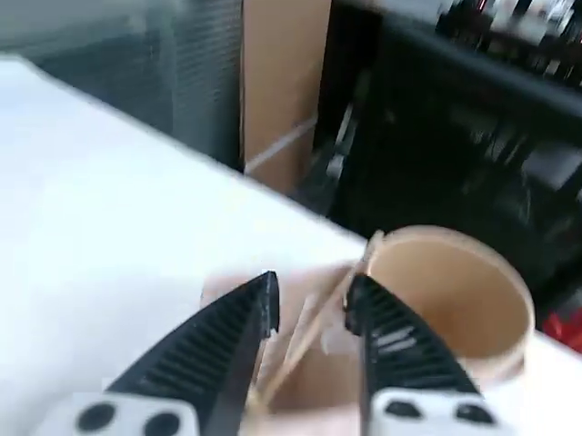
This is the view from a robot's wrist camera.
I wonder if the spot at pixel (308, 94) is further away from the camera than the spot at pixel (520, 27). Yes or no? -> yes
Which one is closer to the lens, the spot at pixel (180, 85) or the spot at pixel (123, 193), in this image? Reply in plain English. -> It's the spot at pixel (123, 193).
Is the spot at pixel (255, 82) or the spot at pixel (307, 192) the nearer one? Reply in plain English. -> The spot at pixel (255, 82), it seems.
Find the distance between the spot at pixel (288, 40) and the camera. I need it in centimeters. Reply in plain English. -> About 113 cm.
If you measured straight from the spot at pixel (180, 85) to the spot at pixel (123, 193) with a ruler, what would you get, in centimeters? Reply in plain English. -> Estimated: 64 cm.
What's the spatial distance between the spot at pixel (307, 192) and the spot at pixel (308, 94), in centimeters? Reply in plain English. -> That's roughly 41 cm.
